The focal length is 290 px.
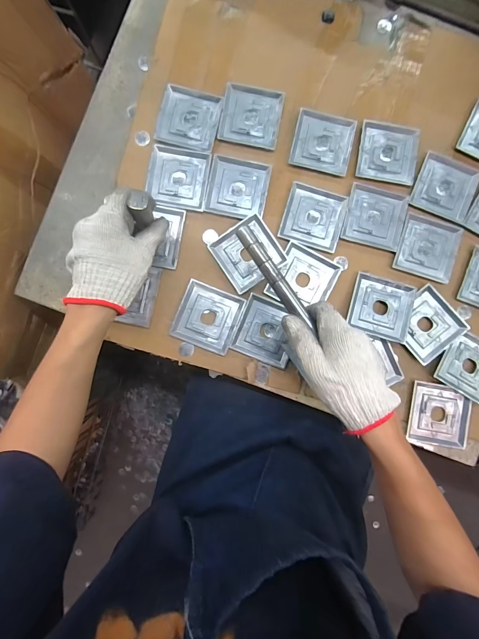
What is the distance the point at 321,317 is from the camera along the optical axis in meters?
0.321

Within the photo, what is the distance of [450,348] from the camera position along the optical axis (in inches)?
17.16

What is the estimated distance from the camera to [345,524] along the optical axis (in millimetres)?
444

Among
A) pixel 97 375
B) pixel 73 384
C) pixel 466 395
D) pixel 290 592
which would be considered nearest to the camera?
pixel 290 592

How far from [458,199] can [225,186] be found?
0.360 m

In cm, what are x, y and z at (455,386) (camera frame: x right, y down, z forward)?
(32.0, 9.9, 43.3)

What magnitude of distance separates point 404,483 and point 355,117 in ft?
1.657

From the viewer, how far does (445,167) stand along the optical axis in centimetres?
45.7

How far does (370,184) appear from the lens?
45.4 centimetres

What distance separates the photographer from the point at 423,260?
444mm

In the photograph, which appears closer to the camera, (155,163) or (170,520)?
(170,520)

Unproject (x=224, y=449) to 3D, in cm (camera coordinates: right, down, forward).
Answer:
(-2.3, 19.7, 44.5)

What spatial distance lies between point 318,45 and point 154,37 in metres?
0.256

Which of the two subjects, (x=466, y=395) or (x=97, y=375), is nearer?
(x=466, y=395)

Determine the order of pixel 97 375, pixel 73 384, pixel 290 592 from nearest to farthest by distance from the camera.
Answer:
pixel 290 592 → pixel 73 384 → pixel 97 375

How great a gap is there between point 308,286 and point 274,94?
0.989 ft

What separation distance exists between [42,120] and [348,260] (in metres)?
0.637

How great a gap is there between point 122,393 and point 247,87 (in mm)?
917

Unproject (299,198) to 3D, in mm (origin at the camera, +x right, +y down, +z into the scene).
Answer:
(92, -186, 448)

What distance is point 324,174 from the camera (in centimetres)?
45.1

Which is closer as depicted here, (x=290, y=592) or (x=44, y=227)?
(x=290, y=592)

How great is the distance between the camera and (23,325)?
20.00 inches

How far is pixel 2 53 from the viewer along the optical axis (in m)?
0.468
